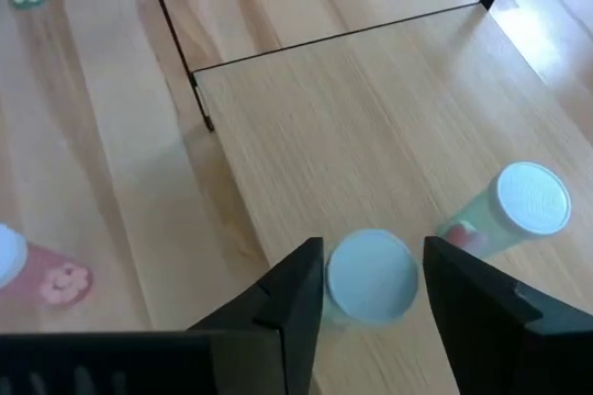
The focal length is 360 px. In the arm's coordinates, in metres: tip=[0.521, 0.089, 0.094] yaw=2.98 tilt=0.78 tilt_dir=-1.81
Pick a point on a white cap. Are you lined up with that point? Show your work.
White cap: at (372, 273)
Spot straight below the gripper: (382, 255)
Error right in the image ≈ -0.004 m
Error up in the image ≈ -0.007 m
Image right, in the arm's axes = (cos(yaw), sin(yaw)) = (cos(2.98), sin(2.98)) = (-0.987, 0.161)
Image up, in the arm's axes = (-sin(yaw), cos(yaw)) = (-0.161, -0.987)
Move = error right × image right + error up × image up = -0.004 × (-0.987, 0.161) + (-0.007) × (-0.161, -0.987) = (0.005, 0.006) m
Goal = tip + move = (0.521, 0.089) + (0.005, 0.006) = (0.526, 0.095) m
Distance to move = √(0.005² + 0.006²) = 0.008 m
Lined up (within 0.02 m)? 0.008 < 0.02, so yes
